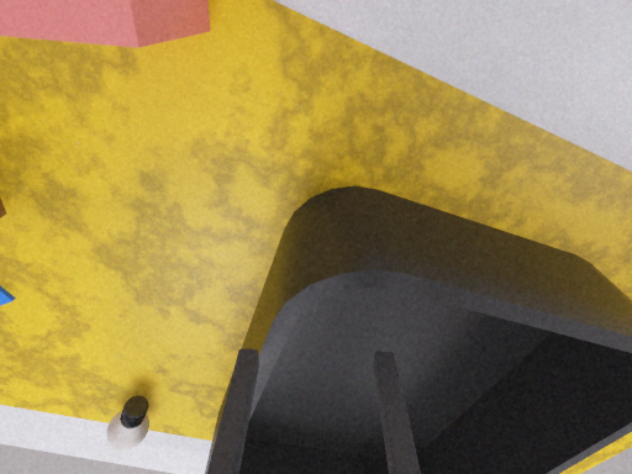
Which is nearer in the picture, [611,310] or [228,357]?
[611,310]

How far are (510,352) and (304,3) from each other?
0.247 metres

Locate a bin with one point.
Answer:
(443,352)

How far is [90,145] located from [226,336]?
140 mm

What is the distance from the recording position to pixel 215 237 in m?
0.184

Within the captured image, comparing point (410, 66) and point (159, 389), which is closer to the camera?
point (410, 66)

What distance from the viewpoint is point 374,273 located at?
115 mm

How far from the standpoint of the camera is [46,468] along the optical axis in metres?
2.038

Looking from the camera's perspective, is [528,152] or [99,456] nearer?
[528,152]

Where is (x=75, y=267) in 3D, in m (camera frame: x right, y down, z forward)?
(-0.139, 0.017, 0.195)

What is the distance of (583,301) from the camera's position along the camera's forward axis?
14.6cm

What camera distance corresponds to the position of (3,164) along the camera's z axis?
16.0 centimetres

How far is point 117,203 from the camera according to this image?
17.2 cm

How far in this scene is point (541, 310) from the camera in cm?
12.7

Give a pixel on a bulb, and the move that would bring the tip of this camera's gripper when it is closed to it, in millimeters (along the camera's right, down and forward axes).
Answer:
(128, 425), offset (-139, 92, 118)

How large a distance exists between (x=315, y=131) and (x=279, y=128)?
1.6 cm

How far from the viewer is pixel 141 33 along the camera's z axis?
0.077 meters

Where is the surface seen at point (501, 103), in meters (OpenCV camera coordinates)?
(0.081, -0.058, 0.147)

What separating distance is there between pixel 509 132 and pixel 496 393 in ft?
0.660
